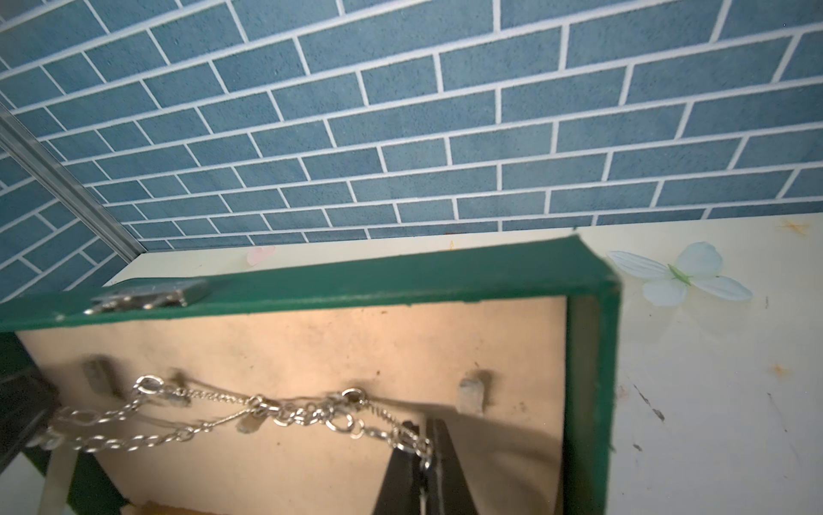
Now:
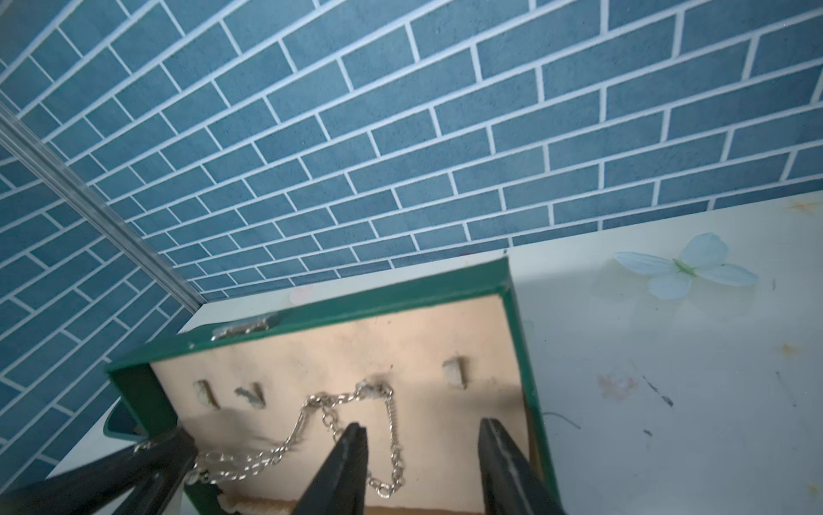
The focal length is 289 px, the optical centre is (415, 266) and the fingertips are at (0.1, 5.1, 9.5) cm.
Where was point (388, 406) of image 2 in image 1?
[367, 424]
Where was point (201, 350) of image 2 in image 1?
[91, 323]
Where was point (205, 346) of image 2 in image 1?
[86, 320]
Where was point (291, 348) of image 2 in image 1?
[231, 333]
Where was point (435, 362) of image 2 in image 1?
[443, 373]
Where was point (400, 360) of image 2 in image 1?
[391, 365]
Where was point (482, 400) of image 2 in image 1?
[499, 428]
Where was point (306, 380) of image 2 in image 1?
[251, 377]
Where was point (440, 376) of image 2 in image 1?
[448, 393]
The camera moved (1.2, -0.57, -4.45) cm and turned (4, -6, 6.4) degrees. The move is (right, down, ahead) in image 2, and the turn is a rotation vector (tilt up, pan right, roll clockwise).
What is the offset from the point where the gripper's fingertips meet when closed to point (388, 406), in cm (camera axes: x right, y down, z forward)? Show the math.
In image 1: (367, 424)
Lens distortion: small
Corrected for the turn = (367, 424) rotated by (-4, 6, -6.4) degrees = (416, 453)
Parallax in y = 453 - 406 = 47 px
Pixels from centre = 453 - 266 = 187 px
Depth = (focal length × move down - pixels from centre × move ahead) / parallax = (289 × (-0.57) - 187 × (-4.45)) / 47 = (-164.73 - (-832.15)) / 47 = 667.42 / 47 = 14.2 cm
Right of the camera ≈ -1.3 cm
Down from the camera ≈ 6.4 cm
Offset = (right, down, depth) - fingertips = (-1.3, 6.4, 14.2) - (0.1, 5.1, 9.5) = (-1.4, 1.3, 4.7) cm
Between the fingers? no
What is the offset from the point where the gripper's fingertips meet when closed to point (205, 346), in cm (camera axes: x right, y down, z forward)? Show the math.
In image 1: (86, 320)
Lens distortion: small
Corrected for the turn = (86, 320) rotated by (-4, 6, -6.4) degrees = (151, 366)
Parallax in x = 151 - 205 = -54 px
Pixels from centre = 151 - 415 = -264 px
Depth = (focal length × move right - pixels from centre × move ahead) / parallax = (289 × 1.2 - (-264) × (-4.45)) / (-54) = (346.8 - 1174.8) / (-54) = -828 / (-54) = 15.3 cm
Right of the camera ≈ -11.2 cm
Down from the camera ≈ 3.9 cm
Offset = (right, down, depth) - fingertips = (-11.2, 3.9, 15.3) - (0.1, 5.1, 9.5) = (-11.3, -1.2, 5.8) cm
Between the fingers? no
